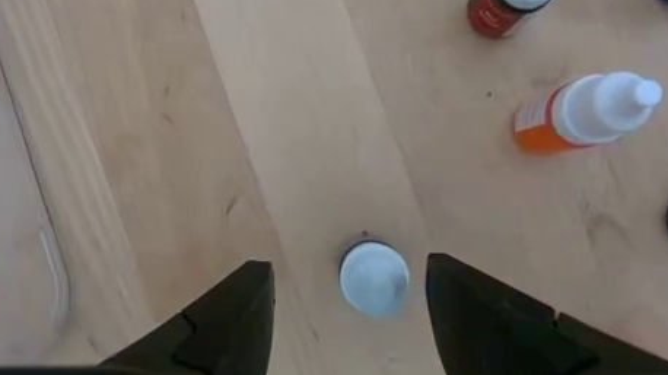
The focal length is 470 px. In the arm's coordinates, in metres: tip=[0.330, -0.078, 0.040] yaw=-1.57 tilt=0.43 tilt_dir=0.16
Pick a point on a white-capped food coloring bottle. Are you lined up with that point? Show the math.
White-capped food coloring bottle: pixel (375, 276)
Where the gripper would land: (350, 268)
Gap right in the picture ≈ 0.006 m
Gap up in the picture ≈ -0.002 m
Picture right, in the arm's axes = (cos(yaw), sin(yaw)) = (cos(-1.57), sin(-1.57)) = (0.001, -1.000)
Picture up, in the arm's axes = (-sin(yaw), cos(yaw)) = (1.000, 0.001)
Move = gap right × picture right + gap up × picture up = 0.006 × (0.001, -1.000) + (-0.002) × (1.000, 0.001) = (-0.002, -0.006) m
Goal = tip + move = (0.330, -0.078) + (-0.002, -0.006) = (0.328, -0.084) m
Distance to move = √((-0.002)² + (-0.006)²) = 0.006 m
Lined up (within 0.02 m)? 0.006 < 0.02, so yes
